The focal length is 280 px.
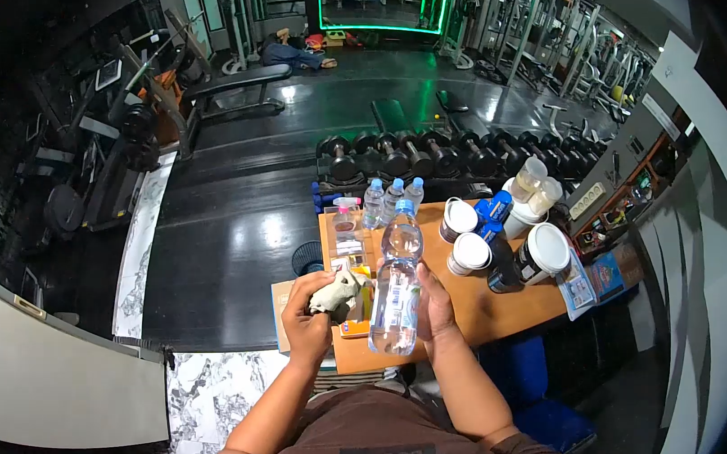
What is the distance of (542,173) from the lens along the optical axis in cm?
80.1

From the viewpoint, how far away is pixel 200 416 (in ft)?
3.791

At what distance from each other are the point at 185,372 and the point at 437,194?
2.092 meters

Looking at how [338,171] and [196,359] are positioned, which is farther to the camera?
[196,359]

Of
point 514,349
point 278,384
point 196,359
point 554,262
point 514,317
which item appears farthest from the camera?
point 196,359

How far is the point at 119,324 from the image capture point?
1348 mm

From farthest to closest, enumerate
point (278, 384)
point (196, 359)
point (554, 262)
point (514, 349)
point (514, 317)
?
point (196, 359) → point (514, 349) → point (514, 317) → point (554, 262) → point (278, 384)

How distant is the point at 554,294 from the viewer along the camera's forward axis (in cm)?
94.4

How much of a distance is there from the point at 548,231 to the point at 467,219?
1.058ft

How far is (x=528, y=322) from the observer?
3.004ft

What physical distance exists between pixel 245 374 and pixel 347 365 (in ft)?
3.111

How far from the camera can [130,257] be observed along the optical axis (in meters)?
1.684

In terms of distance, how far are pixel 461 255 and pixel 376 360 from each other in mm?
442

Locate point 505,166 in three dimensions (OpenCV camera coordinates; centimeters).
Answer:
(69.2, -29.7, 119.4)

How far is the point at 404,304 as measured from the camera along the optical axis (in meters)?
0.364

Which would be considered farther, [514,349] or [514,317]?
[514,349]

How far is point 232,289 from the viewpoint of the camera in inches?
66.07

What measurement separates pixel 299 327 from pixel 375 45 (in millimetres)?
4110

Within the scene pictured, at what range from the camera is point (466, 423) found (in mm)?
356

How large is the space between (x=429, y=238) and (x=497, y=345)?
568mm

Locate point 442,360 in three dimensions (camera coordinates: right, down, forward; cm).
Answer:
(13.2, 21.4, 39.9)

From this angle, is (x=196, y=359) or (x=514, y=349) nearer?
(x=514, y=349)

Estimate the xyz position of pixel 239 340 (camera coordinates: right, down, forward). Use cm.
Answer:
(-74.2, 68.3, 144.7)
